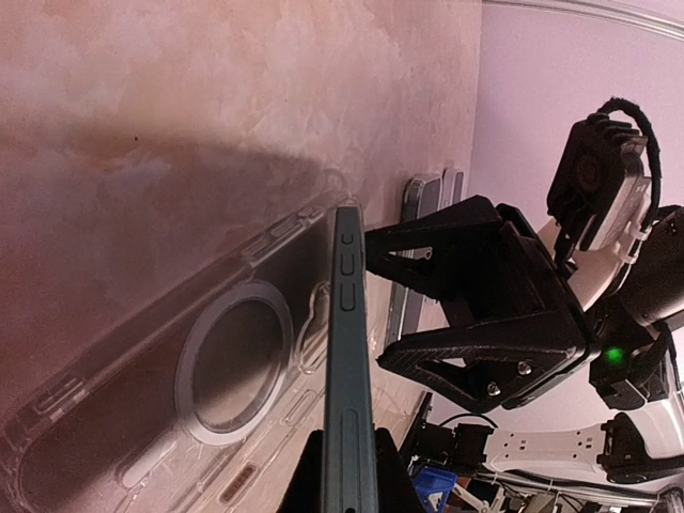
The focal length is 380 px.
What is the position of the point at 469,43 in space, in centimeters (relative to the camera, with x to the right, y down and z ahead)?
(16.6, -28.0, 42.2)

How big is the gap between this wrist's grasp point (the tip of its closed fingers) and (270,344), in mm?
49

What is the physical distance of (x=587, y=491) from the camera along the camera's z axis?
670mm

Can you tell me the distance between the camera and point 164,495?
87 millimetres

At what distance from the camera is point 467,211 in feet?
0.619

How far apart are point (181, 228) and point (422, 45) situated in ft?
0.738

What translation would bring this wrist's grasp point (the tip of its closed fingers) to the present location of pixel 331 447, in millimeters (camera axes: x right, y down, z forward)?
(-3, -14, -28)

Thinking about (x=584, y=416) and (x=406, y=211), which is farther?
(x=584, y=416)

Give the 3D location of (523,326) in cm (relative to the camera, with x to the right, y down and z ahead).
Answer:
(7.2, 2.8, 13.8)

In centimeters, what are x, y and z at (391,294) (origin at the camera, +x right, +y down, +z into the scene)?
(3.4, 2.7, 26.7)

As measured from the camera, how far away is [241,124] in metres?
0.094

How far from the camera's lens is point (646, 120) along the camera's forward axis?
125 mm

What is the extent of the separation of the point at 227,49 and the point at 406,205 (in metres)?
0.181

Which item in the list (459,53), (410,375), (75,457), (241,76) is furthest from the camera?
(459,53)

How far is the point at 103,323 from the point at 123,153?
1.37 inches

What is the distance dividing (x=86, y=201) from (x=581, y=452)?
2.108 ft

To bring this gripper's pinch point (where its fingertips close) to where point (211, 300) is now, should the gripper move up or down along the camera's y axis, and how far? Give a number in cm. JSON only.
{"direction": "up", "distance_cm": 3.9}

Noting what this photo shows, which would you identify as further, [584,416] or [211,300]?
[584,416]

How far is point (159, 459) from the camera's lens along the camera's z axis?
0.085 metres

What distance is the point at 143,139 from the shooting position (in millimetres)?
68

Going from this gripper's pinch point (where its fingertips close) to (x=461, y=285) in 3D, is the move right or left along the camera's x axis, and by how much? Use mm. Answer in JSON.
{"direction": "right", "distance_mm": 65}

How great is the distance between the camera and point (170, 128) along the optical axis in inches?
2.90

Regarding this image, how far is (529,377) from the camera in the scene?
0.480ft

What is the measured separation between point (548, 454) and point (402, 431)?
0.803 feet

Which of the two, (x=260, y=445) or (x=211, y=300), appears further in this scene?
(x=260, y=445)

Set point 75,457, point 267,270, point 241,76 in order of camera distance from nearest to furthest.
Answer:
point 75,457 → point 241,76 → point 267,270

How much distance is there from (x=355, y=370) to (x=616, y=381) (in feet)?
0.817
